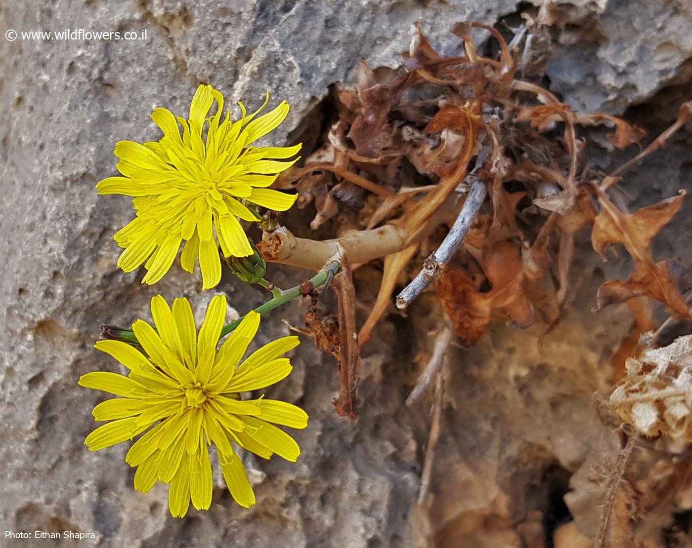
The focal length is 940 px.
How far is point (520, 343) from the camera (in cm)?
16.0
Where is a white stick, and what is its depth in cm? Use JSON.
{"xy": [446, 244], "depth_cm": 13.2}
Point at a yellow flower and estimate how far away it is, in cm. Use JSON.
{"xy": [193, 403], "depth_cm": 11.8}
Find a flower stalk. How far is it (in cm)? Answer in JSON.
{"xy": [235, 323], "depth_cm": 11.7}
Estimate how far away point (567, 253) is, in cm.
15.0
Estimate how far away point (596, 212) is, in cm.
14.6
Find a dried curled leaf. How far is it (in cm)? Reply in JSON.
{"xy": [491, 301], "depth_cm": 14.8}
